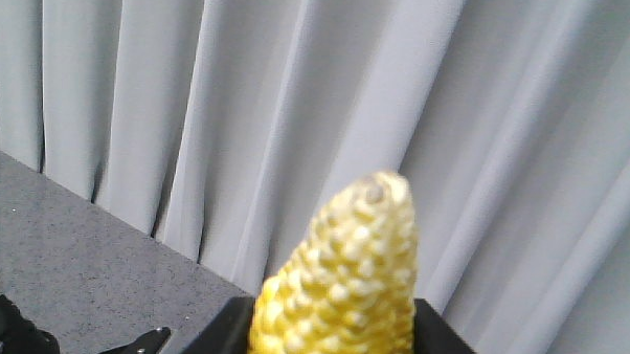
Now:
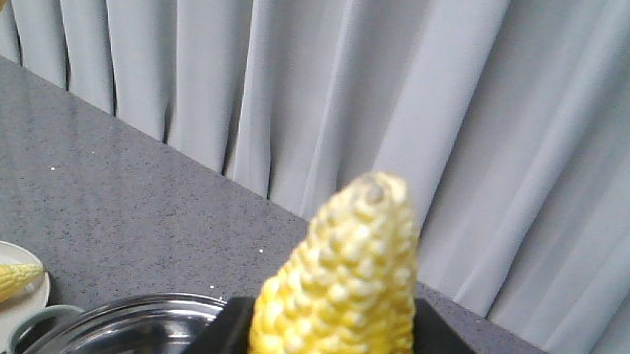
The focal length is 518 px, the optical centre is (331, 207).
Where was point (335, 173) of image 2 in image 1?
[268, 239]
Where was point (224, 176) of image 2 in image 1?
[153, 238]
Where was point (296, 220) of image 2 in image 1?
[226, 285]
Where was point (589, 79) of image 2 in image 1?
[500, 162]
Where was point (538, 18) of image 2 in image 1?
[455, 105]
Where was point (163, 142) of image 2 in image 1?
[91, 202]
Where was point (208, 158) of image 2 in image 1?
[138, 219]
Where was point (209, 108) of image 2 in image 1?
[142, 170]
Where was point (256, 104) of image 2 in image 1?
[191, 168]
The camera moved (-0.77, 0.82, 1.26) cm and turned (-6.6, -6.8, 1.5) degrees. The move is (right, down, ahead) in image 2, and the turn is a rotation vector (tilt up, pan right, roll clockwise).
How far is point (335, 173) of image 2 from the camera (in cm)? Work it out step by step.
In image 1: (268, 239)
Lens distortion: small
Corrected for the turn = (268, 239) rotated by (6.6, 6.8, -1.5) degrees = (330, 180)
Disparity in y = 180 − 173 = 7 px, too small to triangulate
Estimated depth ≈ 72.6 cm
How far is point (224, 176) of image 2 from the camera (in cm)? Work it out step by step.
In image 1: (153, 238)
Lens distortion: small
Corrected for the turn = (153, 238) rotated by (6.6, 6.8, -1.5) degrees = (220, 182)
Disparity in y = 182 − 176 = 6 px, too small to triangulate
Estimated depth ≈ 84.5 cm
